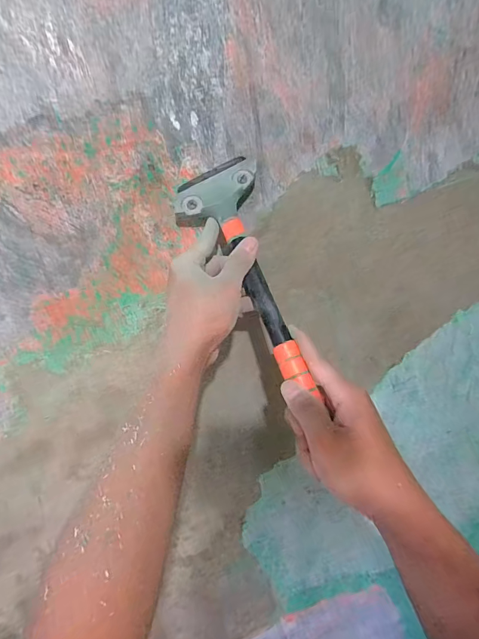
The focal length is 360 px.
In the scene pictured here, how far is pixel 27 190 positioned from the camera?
34.8 cm

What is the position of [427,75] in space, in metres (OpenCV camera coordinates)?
(0.239, -0.310, 0.460)

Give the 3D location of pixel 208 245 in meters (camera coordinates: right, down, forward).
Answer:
(-0.031, -0.074, 0.364)

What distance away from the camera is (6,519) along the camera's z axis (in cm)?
41.0

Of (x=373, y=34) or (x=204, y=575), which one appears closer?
(x=373, y=34)

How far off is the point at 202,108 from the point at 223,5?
0.322 ft

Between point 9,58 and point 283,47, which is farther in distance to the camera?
point 283,47

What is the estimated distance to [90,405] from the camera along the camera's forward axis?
0.415 m

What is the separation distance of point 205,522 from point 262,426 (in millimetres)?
162

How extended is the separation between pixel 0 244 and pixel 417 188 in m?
0.507

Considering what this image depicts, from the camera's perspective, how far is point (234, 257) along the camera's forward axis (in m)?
0.344

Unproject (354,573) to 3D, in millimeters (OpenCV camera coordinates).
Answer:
(196, 434, 619)

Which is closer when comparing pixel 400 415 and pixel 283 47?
pixel 283 47

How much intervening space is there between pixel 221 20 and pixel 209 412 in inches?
17.06

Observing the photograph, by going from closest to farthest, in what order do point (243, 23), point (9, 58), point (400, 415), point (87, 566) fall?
point (87, 566) < point (9, 58) < point (243, 23) < point (400, 415)

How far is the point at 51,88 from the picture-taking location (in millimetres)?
334

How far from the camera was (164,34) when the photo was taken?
35.2cm

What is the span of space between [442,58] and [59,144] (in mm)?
475

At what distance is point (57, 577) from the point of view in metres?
0.247

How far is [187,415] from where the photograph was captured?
0.305m

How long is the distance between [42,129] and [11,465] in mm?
351

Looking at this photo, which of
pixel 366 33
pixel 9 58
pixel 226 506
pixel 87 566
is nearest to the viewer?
pixel 87 566

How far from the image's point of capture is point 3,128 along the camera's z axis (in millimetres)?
330
